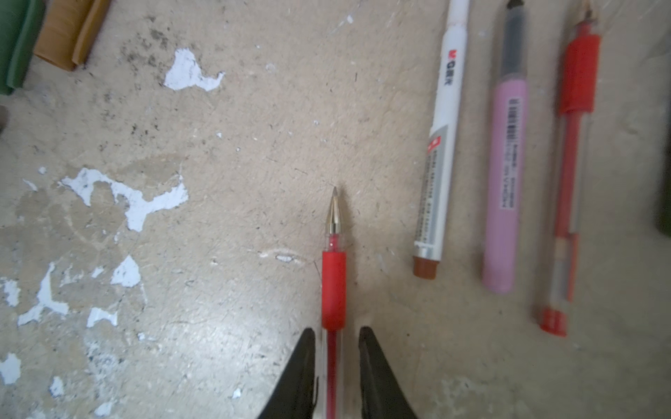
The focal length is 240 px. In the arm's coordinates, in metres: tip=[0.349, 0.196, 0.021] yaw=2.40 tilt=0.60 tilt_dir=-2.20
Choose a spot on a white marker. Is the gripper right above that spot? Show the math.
White marker: pixel (430, 234)
Where the gripper would land: (336, 340)
Error right in the picture: about 0.037 m
Error up in the picture: about 0.041 m
Picture right, in the arm's axes = (cos(yaw), sin(yaw)) = (cos(2.40), sin(2.40)) = (-0.737, 0.675)
Picture up, in the arm's axes = (-sin(yaw), cos(yaw)) = (-0.675, -0.737)
Move = error right * picture right + error up * picture up = 0.037 * (-0.737, 0.675) + 0.041 * (-0.675, -0.737) = (-0.055, -0.005) m
Goal = tip + move = (0.349, 0.196) + (-0.055, -0.005) = (0.294, 0.191) m
Distance to move = sqrt((-0.055)^2 + (-0.005)^2) = 0.055 m
Lined up (within 0.02 m)? 0.055 >= 0.02, so no
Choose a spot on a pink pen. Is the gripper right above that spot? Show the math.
Pink pen: pixel (509, 121)
Where the gripper would land: (336, 340)
Error right in the picture: about 0.070 m
Error up in the picture: about 0.083 m
Picture right, in the arm's axes = (cos(yaw), sin(yaw)) = (cos(2.40), sin(2.40)) = (-0.737, 0.675)
Picture up, in the arm's axes = (-sin(yaw), cos(yaw)) = (-0.675, -0.737)
Move = error right * picture right + error up * picture up = 0.070 * (-0.737, 0.675) + 0.083 * (-0.675, -0.737) = (-0.108, -0.014) m
Goal = tip + move = (0.349, 0.196) + (-0.108, -0.014) = (0.241, 0.182) m
Distance to move = sqrt((-0.108)^2 + (-0.014)^2) = 0.109 m
Lined up (within 0.02 m)? 0.109 >= 0.02, so no
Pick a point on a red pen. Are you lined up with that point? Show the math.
Red pen: pixel (581, 60)
Where the gripper would land: (336, 340)
Error right in the picture: about 0.100 m
Error up in the picture: about 0.107 m
Picture right, in the arm's axes = (cos(yaw), sin(yaw)) = (cos(2.40), sin(2.40)) = (-0.737, 0.675)
Picture up, in the arm's axes = (-sin(yaw), cos(yaw)) = (-0.675, -0.737)
Move = error right * picture right + error up * picture up = 0.100 * (-0.737, 0.675) + 0.107 * (-0.675, -0.737) = (-0.146, -0.011) m
Goal = tip + move = (0.349, 0.196) + (-0.146, -0.011) = (0.203, 0.185) m
Distance to move = sqrt((-0.146)^2 + (-0.011)^2) = 0.146 m
Lined up (within 0.02 m)? 0.146 >= 0.02, so no
